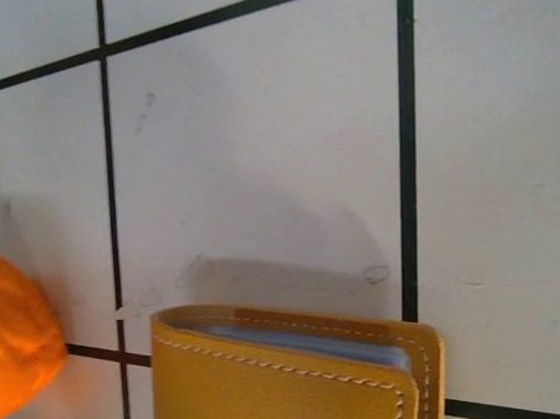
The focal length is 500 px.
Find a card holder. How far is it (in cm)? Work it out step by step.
Position in the image: (244, 376)
Opposite edges: (154, 395), (442, 384)
Apparent span = √((442 − 154)² + (395 − 384)²) = 288 px
Physical span ≈ 7.0 cm
Distance = focal length × physical span / apparent span = 500 × 7.0 / 288 = 12.2 cm
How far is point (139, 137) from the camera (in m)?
0.155
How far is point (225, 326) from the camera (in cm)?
13.3
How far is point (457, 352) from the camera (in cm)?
11.1
